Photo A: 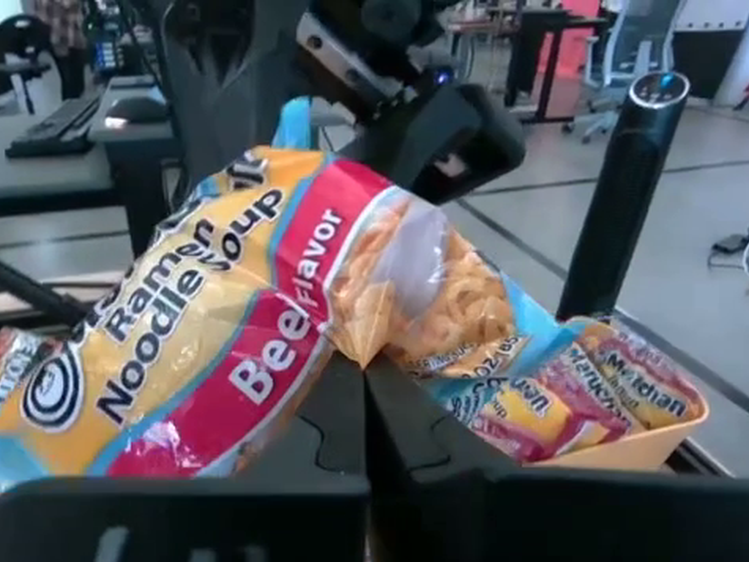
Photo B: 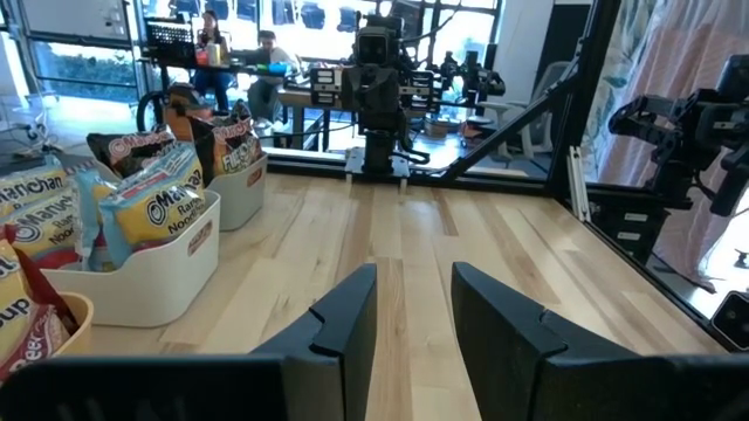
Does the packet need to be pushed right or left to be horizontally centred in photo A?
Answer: left
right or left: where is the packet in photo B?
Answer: left
